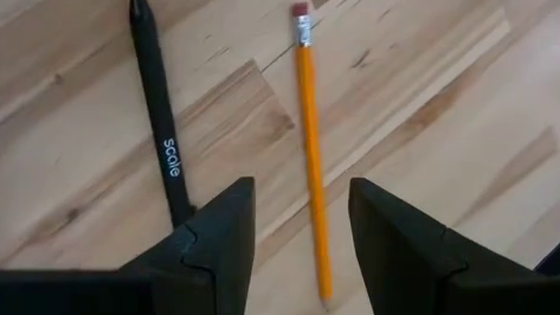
1. Please find the distance between the pencil at pixel (311, 152) and the gripper's fingertips. Measure in mm.
96 mm
